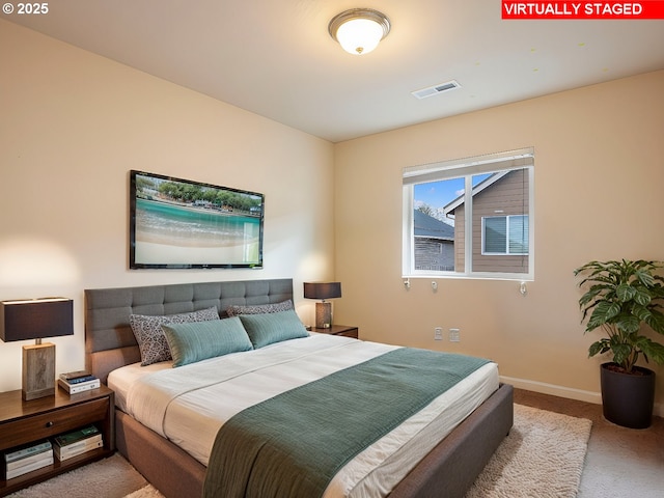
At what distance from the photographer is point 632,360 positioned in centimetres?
295

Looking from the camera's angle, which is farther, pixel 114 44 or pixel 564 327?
pixel 564 327

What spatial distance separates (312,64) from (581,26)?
1.89 metres

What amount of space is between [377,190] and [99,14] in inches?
127

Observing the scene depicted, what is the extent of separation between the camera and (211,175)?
141 inches

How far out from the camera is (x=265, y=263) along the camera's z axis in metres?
4.10

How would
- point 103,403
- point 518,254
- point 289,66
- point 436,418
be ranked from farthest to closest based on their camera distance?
point 518,254 > point 289,66 > point 103,403 > point 436,418

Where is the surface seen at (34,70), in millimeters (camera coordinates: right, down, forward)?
(-2051, -1235, 2527)

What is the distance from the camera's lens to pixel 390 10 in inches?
91.1

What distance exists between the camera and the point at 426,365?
2.59 metres

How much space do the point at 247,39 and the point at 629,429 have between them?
13.5ft

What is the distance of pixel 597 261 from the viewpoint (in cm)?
326

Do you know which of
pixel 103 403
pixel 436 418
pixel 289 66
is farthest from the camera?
pixel 289 66

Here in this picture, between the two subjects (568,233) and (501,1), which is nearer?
(501,1)

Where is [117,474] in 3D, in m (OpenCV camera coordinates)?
(-1.31, 1.38, 2.23)

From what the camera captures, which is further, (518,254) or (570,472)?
(518,254)

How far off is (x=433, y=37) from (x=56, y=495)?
3686 millimetres

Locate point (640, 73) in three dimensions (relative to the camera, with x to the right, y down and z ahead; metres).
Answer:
(2.60, -1.48, 3.08)

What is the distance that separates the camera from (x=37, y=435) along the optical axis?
2.11 metres

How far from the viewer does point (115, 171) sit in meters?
2.92

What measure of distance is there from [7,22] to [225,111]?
168 centimetres

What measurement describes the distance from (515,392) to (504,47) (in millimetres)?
3066

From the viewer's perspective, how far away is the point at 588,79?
10.5 feet
